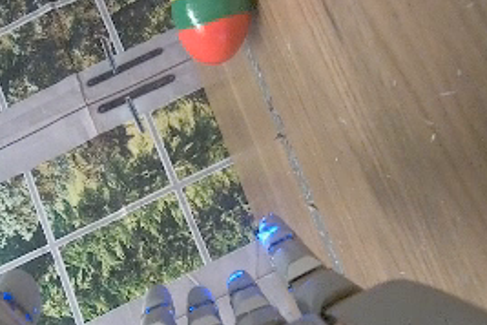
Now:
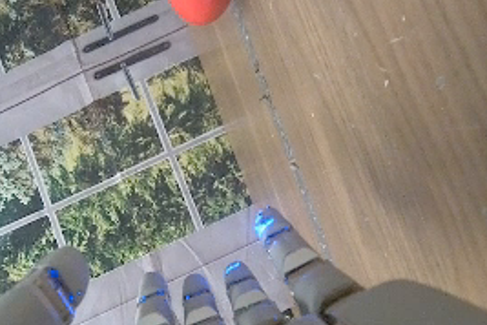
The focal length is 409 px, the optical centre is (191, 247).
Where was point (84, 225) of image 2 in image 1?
[89, 261]
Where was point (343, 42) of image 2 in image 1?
[378, 90]
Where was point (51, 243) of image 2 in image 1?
[55, 280]
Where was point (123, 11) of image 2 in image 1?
[127, 45]
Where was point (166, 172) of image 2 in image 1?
[172, 205]
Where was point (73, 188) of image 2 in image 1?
[77, 223]
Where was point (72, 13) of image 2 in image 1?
[75, 48]
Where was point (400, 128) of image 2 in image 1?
[449, 185]
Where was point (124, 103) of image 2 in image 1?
[129, 136]
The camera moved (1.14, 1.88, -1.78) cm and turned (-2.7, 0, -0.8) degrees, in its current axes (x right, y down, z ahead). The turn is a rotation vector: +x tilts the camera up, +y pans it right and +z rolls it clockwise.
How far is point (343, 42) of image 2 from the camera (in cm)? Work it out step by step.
In image 1: (378, 90)
Lens distortion: small, but non-square pixels can throw off triangulation
Estimated depth ≈ 20.0 cm
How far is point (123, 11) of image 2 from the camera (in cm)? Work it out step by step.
In image 1: (127, 45)
Lens distortion: small, but non-square pixels can throw off triangulation
Estimated depth ≈ 64.5 cm
